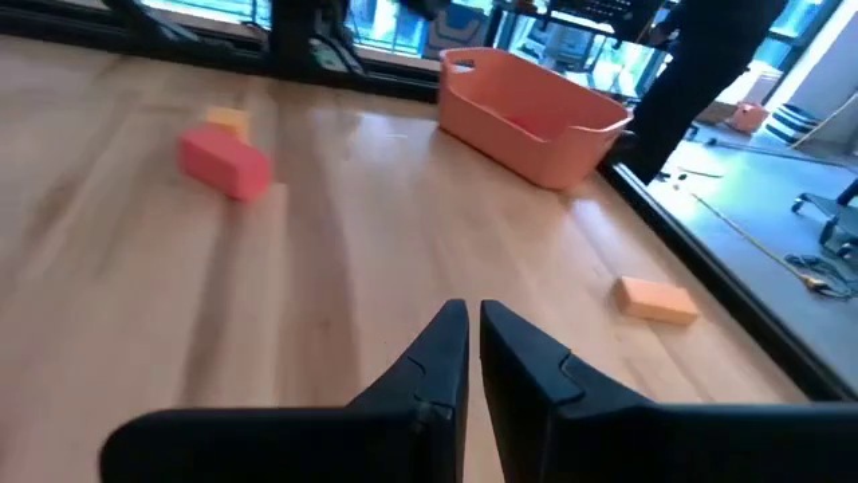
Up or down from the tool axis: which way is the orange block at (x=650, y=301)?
down

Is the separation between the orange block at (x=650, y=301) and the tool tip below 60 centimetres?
yes

